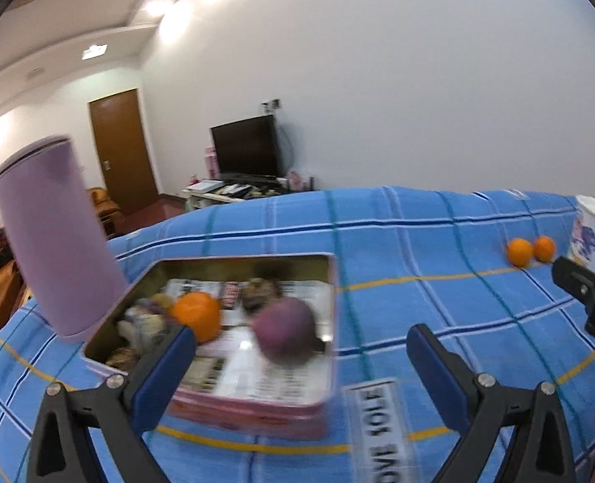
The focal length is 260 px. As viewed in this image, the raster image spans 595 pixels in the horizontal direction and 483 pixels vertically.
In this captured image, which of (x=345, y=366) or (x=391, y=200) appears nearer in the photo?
(x=345, y=366)

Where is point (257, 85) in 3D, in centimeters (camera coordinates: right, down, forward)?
(-30.0, -118.5, 165.8)

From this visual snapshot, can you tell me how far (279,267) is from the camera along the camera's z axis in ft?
0.816

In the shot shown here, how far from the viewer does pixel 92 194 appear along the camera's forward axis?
2.657 m

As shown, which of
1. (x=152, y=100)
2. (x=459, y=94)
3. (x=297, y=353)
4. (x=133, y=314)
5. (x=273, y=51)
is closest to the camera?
(x=297, y=353)

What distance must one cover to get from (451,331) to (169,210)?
3.837 meters

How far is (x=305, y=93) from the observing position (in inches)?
56.82

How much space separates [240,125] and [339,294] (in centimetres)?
182.3

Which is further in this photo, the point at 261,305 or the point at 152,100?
the point at 152,100

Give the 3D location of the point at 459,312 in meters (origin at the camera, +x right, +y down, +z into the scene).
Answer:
(0.148, 0.064, 0.194)

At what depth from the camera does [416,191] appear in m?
0.316

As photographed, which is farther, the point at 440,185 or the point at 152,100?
the point at 152,100

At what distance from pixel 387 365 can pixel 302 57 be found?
1.716 m

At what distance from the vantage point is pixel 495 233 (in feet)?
0.876

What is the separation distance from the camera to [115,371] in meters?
0.128

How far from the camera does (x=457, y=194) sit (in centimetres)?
31.0

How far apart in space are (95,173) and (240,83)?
9.832 feet

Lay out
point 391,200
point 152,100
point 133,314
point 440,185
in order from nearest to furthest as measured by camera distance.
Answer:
1. point 133,314
2. point 391,200
3. point 440,185
4. point 152,100

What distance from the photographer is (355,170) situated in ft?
4.808

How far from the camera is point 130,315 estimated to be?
18.9 cm

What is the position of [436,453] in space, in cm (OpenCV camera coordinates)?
(8.2, 12.4, 9.4)

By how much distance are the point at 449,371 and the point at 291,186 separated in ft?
5.223

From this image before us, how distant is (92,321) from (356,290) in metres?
0.305
